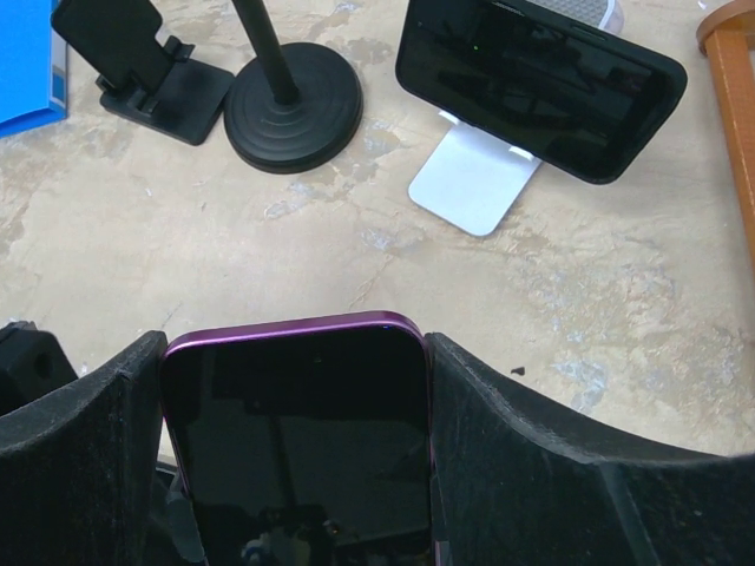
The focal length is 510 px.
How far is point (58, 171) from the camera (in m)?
0.45
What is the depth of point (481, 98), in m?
0.30
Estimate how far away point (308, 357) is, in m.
0.14
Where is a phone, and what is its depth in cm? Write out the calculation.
Position in the image: (532, 76)
Edge pixels: (403, 29), (655, 130)
Size in the image = sqrt((655 - 403)^2 + (130 - 29)^2) = 271 px
True size: about 14.9 cm
Depth = focal length * true size / size in the image = 510 * 14.9 / 271 = 28.0 cm
